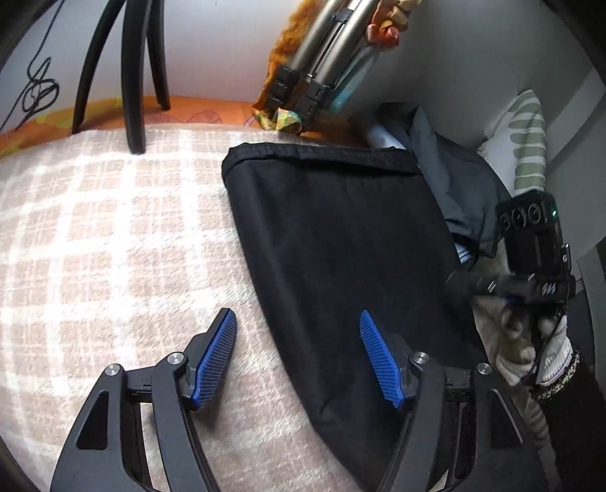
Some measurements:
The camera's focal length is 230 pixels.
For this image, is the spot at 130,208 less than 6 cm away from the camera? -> No.
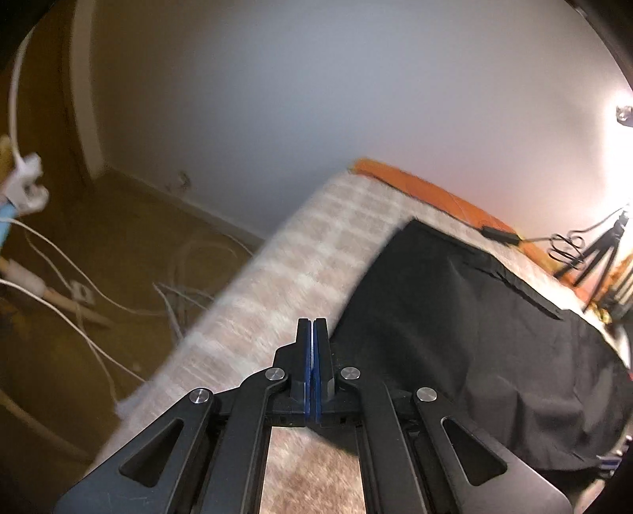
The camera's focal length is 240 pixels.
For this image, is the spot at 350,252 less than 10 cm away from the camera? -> No.
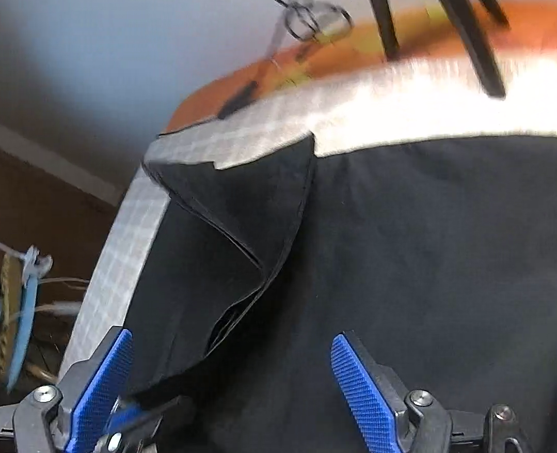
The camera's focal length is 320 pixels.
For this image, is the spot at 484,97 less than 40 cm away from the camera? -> Yes.
